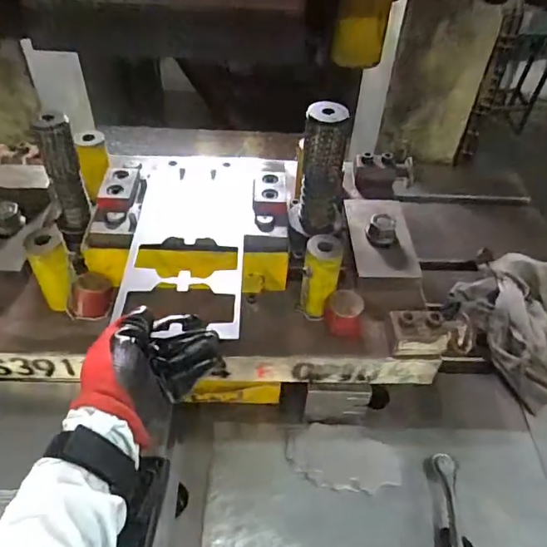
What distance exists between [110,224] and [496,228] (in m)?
0.75

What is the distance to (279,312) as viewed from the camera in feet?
1.99

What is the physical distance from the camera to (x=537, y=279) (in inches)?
29.41

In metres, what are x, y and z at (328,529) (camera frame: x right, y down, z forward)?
(0.061, 0.283, 0.560)

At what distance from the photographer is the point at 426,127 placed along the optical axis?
3.352 ft

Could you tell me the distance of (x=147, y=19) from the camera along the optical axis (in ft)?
6.82

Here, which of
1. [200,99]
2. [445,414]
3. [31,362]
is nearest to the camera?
[31,362]

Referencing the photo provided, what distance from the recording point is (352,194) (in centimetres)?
77.7

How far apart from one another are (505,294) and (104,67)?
1930 millimetres

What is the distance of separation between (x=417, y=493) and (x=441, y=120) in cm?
72.4

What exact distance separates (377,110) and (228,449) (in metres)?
0.74

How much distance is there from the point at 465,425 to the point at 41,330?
542 millimetres

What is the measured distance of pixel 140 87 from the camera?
7.306 feet

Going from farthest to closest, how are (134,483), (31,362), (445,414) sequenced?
(445,414) > (31,362) > (134,483)

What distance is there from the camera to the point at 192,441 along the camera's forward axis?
0.62 meters

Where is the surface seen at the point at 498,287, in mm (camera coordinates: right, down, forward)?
(342, 21, 769)

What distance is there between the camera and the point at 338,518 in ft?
1.86

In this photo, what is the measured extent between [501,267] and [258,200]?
418 millimetres

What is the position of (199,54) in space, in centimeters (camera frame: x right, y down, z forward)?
(-31.8, -94.7, 218.1)

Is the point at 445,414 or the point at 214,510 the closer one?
the point at 214,510

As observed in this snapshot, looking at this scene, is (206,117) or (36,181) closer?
(36,181)

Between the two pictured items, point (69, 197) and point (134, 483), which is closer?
point (134, 483)

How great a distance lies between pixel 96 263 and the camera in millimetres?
592
